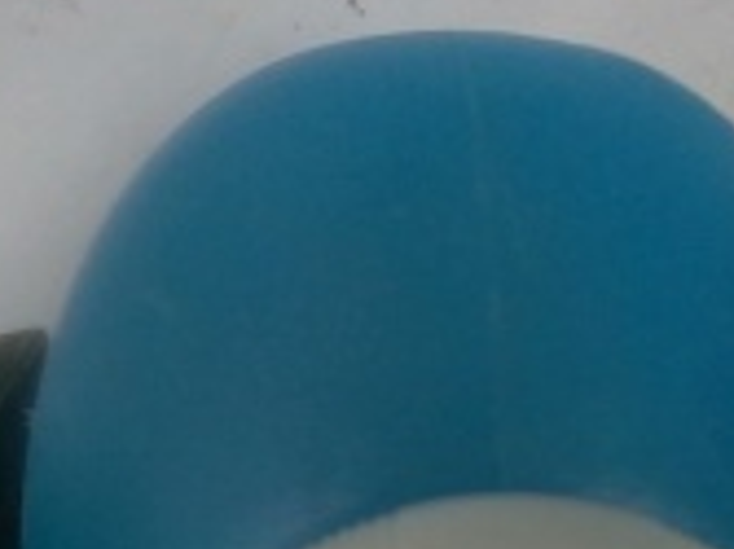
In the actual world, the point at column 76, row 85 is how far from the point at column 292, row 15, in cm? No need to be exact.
Around 5 centimeters, point to point.
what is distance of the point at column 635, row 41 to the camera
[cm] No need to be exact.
21 centimeters from the camera.
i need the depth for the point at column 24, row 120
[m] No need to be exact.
The depth is 0.21 meters.
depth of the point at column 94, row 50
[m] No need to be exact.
That's 0.20 meters.
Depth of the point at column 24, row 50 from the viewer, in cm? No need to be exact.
Roughly 20 centimeters.
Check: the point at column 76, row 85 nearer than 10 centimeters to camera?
Nope.
